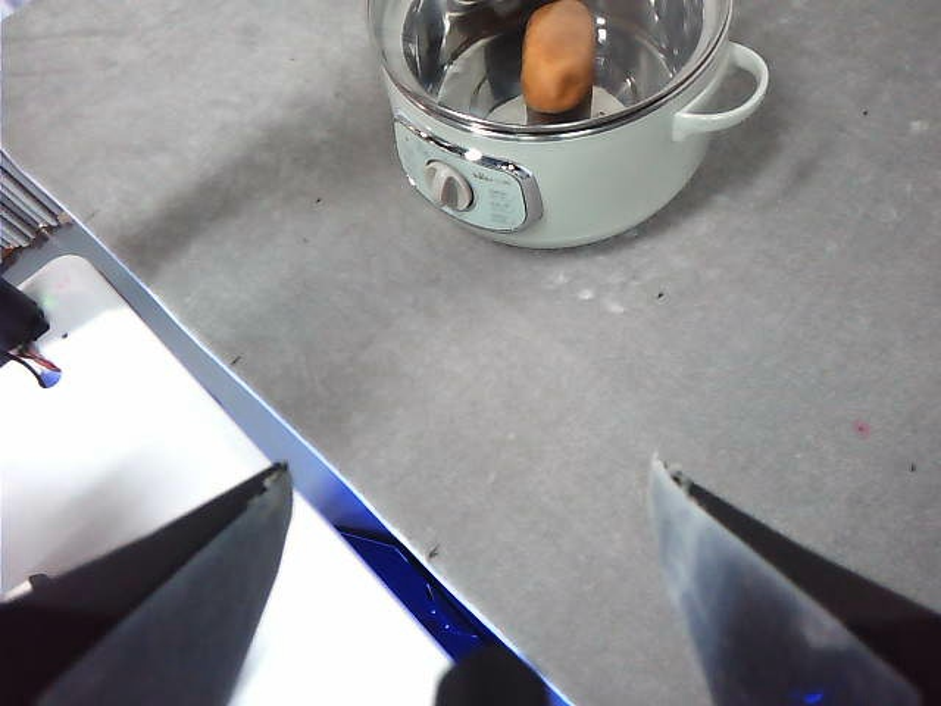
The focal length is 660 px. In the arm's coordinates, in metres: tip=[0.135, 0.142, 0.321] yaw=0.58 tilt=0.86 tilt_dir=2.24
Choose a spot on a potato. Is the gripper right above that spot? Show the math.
Potato: at (559, 56)
Going straight down, the gripper lands at: (528, 628)
Gap right in the image ≈ 0.035 m
Gap up in the image ≈ 0.365 m
Image right, in the arm's axes = (cos(yaw), sin(yaw)) = (cos(0.58), sin(0.58)) = (0.836, 0.548)
Image up, in the arm's axes = (-sin(yaw), cos(yaw)) = (-0.548, 0.836)
Move = gap right × image right + gap up × image up = 0.035 × (0.836, 0.548) + 0.365 × (-0.548, 0.836) = (-0.171, 0.324) m
Goal = tip + move = (0.135, 0.142) + (-0.171, 0.324) = (-0.036, 0.466) m
Distance to move = √((-0.171)² + 0.324²) = 0.366 m
Lined up (within 0.02 m)? 0.366 ≥ 0.02, so no
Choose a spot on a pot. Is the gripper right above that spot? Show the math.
Pot: at (588, 177)
Going straight down, the gripper lands at: (528, 628)
Gap right in the image ≈ 0.049 m
Gap up in the image ≈ 0.259 m
Image right, in the arm's axes = (cos(yaw), sin(yaw)) = (cos(0.58), sin(0.58)) = (0.836, 0.548)
Image up, in the arm's axes = (-sin(yaw), cos(yaw)) = (-0.548, 0.836)
Move = gap right × image right + gap up × image up = 0.049 × (0.836, 0.548) + 0.259 × (-0.548, 0.836) = (-0.101, 0.243) m
Goal = tip + move = (0.135, 0.142) + (-0.101, 0.243) = (0.034, 0.385) m
Distance to move = √((-0.101)² + 0.243²) = 0.263 m
Lined up (within 0.02 m)? 0.263 ≥ 0.02, so no
